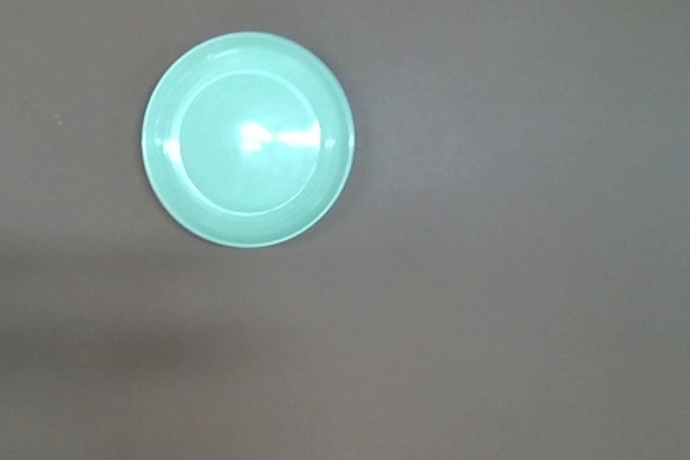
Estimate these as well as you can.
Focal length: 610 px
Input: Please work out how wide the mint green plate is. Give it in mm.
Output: Around 198mm.
